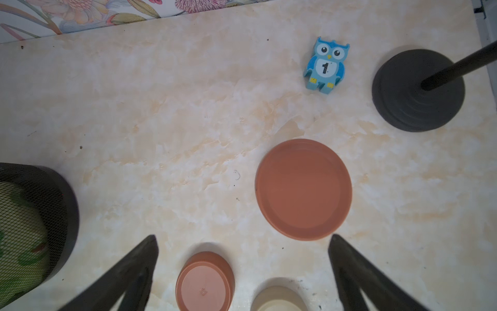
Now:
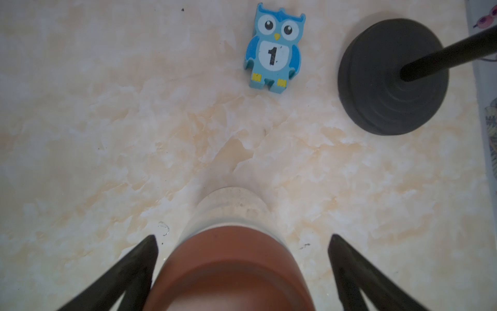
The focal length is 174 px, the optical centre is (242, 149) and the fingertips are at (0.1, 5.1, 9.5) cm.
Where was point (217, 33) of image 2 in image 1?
[287, 54]
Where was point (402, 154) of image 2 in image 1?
[426, 148]
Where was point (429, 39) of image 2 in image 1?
[444, 62]
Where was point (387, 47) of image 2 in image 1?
[410, 67]
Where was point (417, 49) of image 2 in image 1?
[434, 68]
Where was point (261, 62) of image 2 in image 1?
[316, 71]
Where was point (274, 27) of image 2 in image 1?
[327, 50]
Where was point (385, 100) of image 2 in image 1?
[409, 102]
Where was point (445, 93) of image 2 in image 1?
[462, 101]
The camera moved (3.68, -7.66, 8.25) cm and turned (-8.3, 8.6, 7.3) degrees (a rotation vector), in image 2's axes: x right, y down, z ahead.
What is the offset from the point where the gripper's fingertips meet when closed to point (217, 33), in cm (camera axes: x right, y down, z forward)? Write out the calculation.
Same point in image 1: (287, 54)
Lens distortion: small
With the camera's turn undone = (287, 54) rotated by (8.3, -8.6, -7.3) degrees = (248, 17)
Disparity in x = 248 - 217 = 31 px
Pixels from centre = 248 - 242 = 6 px
Depth = (focal length * move right - pixels from centre * move ahead) / disparity = (174 * 3.68 - 6 * 8.25) / 31 = (640.32 - 49.5) / 31 = 590.82 / 31 = 19.1 cm
Right of the camera ~ -2.8 cm
Down from the camera ~ -11.9 cm
Offset = (right, down, depth) - fingertips = (-2.8, -11.9, 19.1) - (0.1, 5.1, 9.5) = (-2.9, -17.0, 9.6) cm
Between the fingers? no
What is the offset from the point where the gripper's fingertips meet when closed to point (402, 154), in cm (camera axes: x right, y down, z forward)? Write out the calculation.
Same point in image 1: (426, 148)
Lens distortion: small
With the camera's turn undone = (426, 148) rotated by (8.3, -8.6, -7.3) degrees = (378, 105)
Disparity in y = 105 - 154 = -49 px
Pixels from centre = 105 - 149 = -44 px
Depth = (focal length * move down - pixels from centre * move ahead) / disparity = (174 * (-7.66) - (-44) * 8.25) / (-49) = (-1332.84 - (-363)) / (-49) = -969.84 / (-49) = 19.8 cm
Right of the camera = (x - centre x) * depth / focal length = (402 - 242) * 19.8 / 174 = 18.2 cm
Down from the camera = (y - centre y) * depth / focal length = (154 - 149) * 19.8 / 174 = 0.6 cm
Offset = (right, down, depth) - fingertips = (18.2, 0.6, 19.8) - (0.1, 5.1, 9.5) = (18.1, -4.5, 10.3) cm
Between the fingers? no
